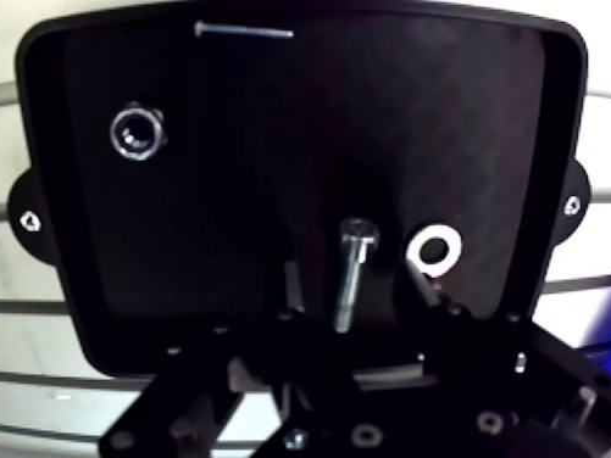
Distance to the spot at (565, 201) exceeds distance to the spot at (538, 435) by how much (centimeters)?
8.8 cm.
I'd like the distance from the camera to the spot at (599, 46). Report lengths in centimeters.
15.4 cm.
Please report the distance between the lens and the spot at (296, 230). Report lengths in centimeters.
17.6 cm.
